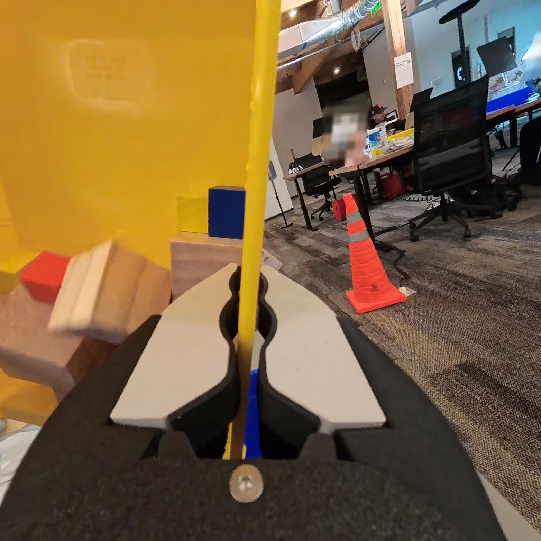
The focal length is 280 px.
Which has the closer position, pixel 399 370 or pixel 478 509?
pixel 478 509

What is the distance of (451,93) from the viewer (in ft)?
6.755

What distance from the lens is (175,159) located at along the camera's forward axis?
0.542 feet

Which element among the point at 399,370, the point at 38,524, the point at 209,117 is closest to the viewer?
the point at 38,524

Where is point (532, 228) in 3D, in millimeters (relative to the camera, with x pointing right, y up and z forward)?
(1789, 274, 2101)

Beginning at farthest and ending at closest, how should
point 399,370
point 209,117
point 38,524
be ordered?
point 209,117 > point 399,370 > point 38,524

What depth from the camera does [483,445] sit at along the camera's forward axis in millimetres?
870

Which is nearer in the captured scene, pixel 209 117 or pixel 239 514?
pixel 239 514

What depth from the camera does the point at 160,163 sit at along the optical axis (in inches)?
6.55

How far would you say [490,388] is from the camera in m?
1.045

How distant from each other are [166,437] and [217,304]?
0.157ft

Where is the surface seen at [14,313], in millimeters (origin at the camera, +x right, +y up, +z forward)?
(-140, -24, 140)

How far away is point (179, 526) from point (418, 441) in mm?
50

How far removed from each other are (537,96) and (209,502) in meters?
3.607

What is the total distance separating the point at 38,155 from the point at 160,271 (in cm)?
11.2

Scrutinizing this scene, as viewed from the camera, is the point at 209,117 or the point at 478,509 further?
the point at 209,117

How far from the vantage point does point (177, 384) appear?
0.067m

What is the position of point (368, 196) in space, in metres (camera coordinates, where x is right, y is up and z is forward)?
(1.453, 1.088, 4.466)

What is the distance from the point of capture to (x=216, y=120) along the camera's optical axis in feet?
0.518

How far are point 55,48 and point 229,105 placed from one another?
102 millimetres

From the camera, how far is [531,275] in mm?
1598

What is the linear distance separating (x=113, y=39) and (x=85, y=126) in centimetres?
4.7

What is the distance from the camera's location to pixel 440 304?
5.291ft
